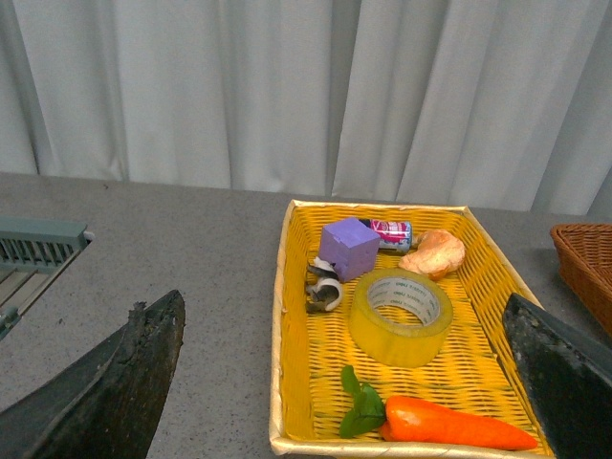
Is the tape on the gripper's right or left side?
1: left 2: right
2
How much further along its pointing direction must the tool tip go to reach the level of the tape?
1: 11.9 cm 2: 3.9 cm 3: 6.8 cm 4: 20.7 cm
4
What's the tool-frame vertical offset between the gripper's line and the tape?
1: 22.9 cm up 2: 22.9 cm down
2
